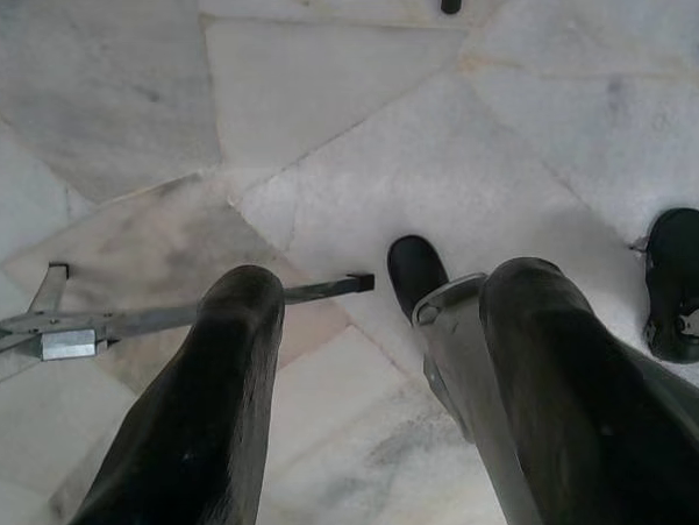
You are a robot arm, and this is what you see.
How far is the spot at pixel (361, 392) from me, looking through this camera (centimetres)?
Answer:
Approximately 63.6 cm.
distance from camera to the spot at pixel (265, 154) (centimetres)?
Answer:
Approximately 61.0 cm.
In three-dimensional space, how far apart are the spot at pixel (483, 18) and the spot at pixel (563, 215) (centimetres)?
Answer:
Approximately 26.4 cm.
